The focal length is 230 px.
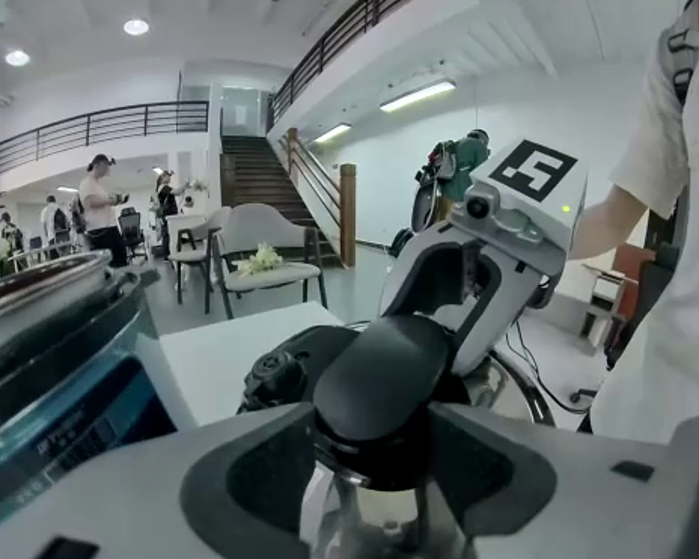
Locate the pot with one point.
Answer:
[14, 395]

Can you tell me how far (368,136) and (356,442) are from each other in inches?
187.24

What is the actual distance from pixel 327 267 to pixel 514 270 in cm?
291.3

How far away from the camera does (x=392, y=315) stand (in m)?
0.156

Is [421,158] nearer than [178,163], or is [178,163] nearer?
[421,158]

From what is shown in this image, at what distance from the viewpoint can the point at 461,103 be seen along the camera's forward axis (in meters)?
2.396

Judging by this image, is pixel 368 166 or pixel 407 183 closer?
pixel 407 183

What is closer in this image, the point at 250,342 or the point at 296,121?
the point at 250,342

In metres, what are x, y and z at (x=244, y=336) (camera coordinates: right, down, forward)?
(-0.222, 0.118, 0.452)

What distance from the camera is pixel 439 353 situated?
11.6 cm

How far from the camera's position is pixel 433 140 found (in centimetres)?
288.5

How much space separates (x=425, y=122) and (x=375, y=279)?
8.134 ft

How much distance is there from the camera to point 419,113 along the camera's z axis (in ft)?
9.709

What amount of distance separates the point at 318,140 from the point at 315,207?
6.768 ft

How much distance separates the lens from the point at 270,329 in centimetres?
48.4

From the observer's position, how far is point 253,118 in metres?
5.088

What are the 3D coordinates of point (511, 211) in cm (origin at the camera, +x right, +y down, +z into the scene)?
(12.1, -5.3, 14.6)

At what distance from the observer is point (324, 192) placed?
3321 mm
